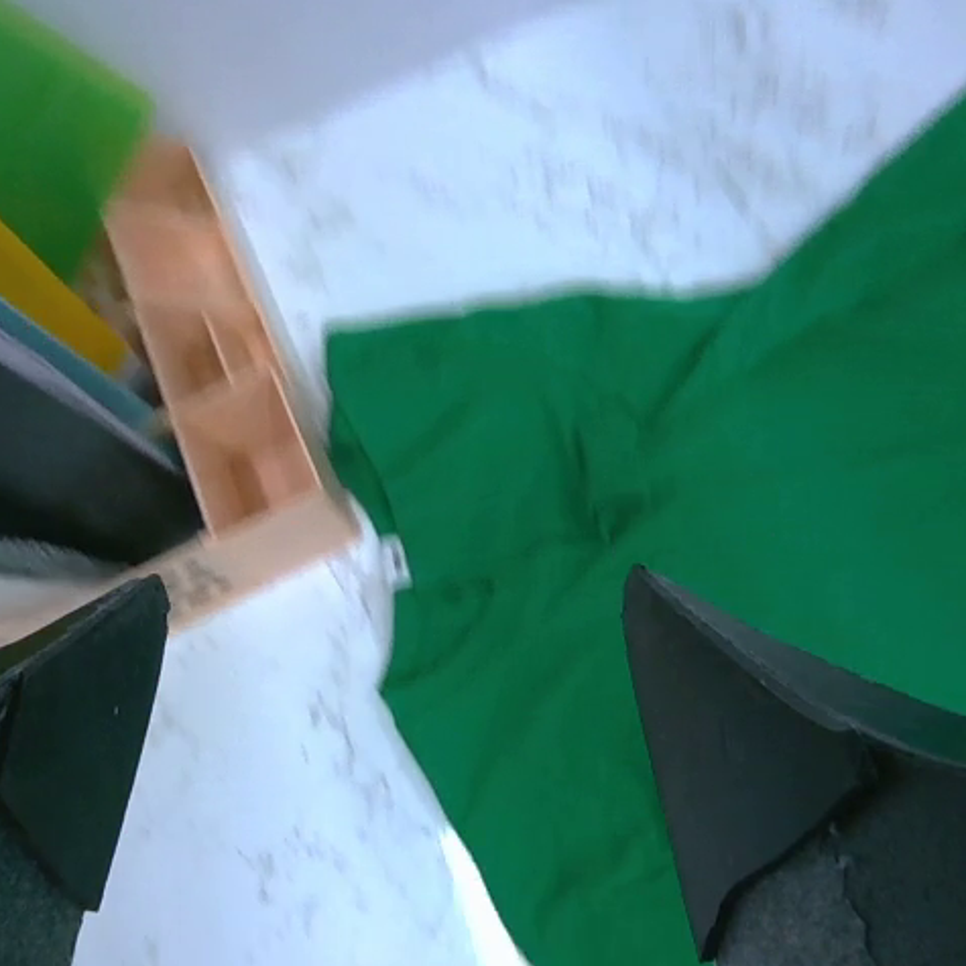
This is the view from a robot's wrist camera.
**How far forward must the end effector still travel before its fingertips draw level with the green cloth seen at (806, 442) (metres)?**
0.226 m

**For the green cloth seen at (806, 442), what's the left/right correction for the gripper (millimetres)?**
232 mm to the right

